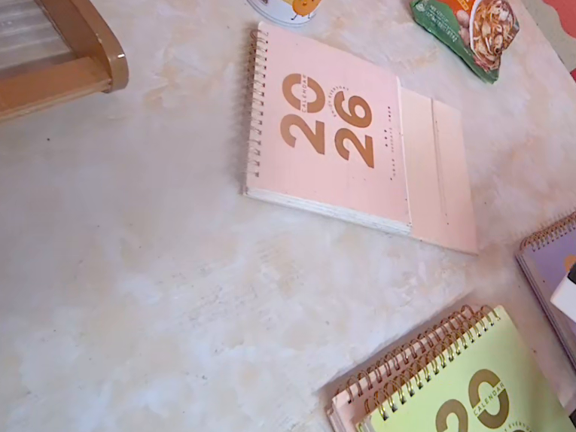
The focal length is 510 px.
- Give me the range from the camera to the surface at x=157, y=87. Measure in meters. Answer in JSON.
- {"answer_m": 0.377}
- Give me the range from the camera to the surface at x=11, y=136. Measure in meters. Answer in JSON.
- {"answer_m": 0.326}
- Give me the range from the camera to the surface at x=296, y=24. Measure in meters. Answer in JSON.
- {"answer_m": 0.453}
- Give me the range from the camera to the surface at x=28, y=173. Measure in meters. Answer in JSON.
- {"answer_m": 0.321}
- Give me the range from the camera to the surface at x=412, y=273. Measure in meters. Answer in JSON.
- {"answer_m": 0.390}
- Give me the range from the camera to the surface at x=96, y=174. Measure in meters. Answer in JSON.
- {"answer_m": 0.334}
